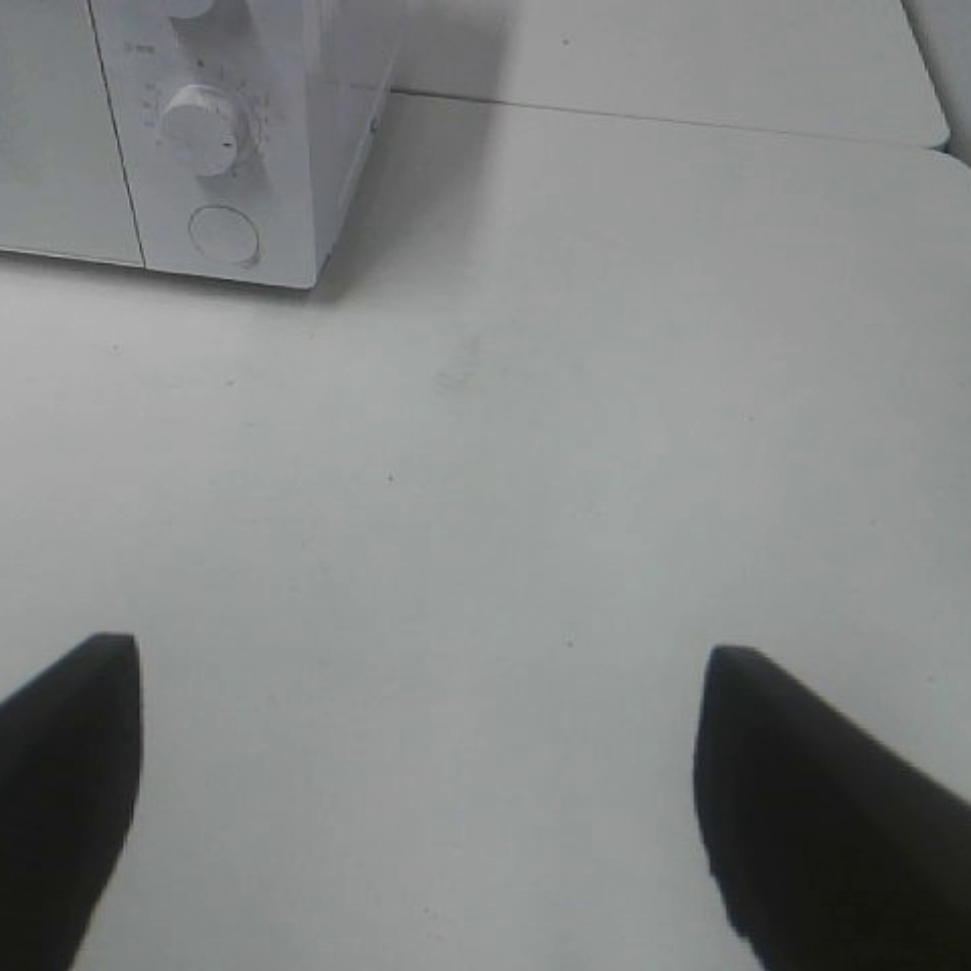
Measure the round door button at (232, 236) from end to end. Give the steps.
Actual size ≈ 3.5 cm
Edge pixels: (191, 236), (257, 236)
Apparent size = 257 - 191 = 66 px
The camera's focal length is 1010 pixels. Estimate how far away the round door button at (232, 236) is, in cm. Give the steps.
Depth = focal length * actual size / apparent size = 1010 * 3.5 / 66 = 53.6 cm
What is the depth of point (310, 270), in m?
0.521
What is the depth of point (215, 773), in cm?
36.1
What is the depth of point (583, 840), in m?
0.348
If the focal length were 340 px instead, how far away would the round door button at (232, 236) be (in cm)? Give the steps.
Depth = focal length * actual size / apparent size = 340 * 3.5 / 66 = 18.0 cm
